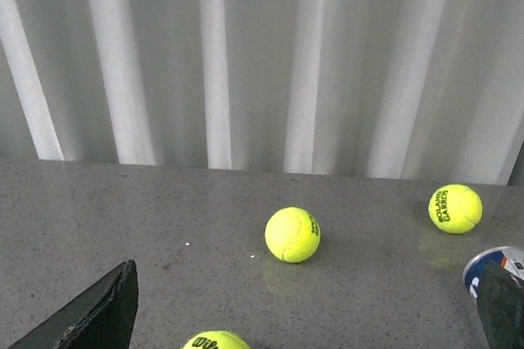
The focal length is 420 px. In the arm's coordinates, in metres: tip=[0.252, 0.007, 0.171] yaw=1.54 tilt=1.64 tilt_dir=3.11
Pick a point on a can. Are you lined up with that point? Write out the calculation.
Can: pixel (513, 258)
Where the gripper would land if lowered vertically: below the image
Gap right in the image ≈ 0.236 m
Gap up in the image ≈ 0.247 m
Image right, in the arm's axes = (cos(yaw), sin(yaw)) = (cos(1.54), sin(1.54)) = (0.031, 1.000)
Image up, in the arm's axes = (-sin(yaw), cos(yaw)) = (-1.000, 0.031)
Move = gap right · image right + gap up · image up = 0.236 · (0.031, 1.000) + 0.247 · (-1.000, 0.031) = (-0.240, 0.244) m
Target = tip + move = (0.252, 0.007) + (-0.240, 0.244) = (0.012, 0.251) m
Length of the move = √((-0.240)² + 0.244²) = 0.342 m
Lined up (within 0.02 m)? 0.342 ≥ 0.02, so no
